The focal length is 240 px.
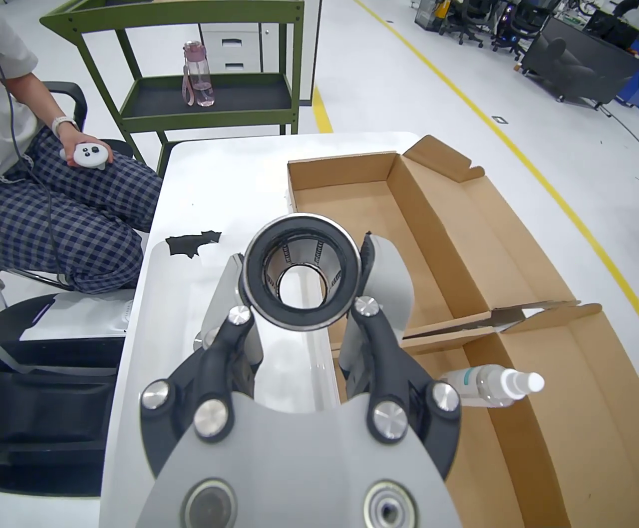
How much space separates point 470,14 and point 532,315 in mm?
4754

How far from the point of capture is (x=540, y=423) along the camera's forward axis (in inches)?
8.88

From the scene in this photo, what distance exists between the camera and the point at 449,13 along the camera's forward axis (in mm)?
3061

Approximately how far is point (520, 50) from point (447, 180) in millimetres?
4706

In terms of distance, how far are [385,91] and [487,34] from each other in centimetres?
313.0

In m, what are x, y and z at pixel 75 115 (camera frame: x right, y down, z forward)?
(-0.699, -0.414, 0.655)

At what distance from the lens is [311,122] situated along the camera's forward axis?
5.574 feet

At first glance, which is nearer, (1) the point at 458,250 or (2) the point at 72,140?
(1) the point at 458,250

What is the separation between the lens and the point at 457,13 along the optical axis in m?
3.014

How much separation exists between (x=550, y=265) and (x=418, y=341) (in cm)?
36.7

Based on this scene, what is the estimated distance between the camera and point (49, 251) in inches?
17.99

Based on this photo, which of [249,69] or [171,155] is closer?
[171,155]

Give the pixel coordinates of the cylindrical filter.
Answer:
[303,226]

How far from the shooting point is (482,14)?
9.535 ft

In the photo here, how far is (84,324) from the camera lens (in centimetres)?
54.5

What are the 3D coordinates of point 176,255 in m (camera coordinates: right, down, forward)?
(-0.174, 0.001, 0.309)

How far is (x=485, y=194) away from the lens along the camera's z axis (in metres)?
0.510

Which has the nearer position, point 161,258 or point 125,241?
point 161,258
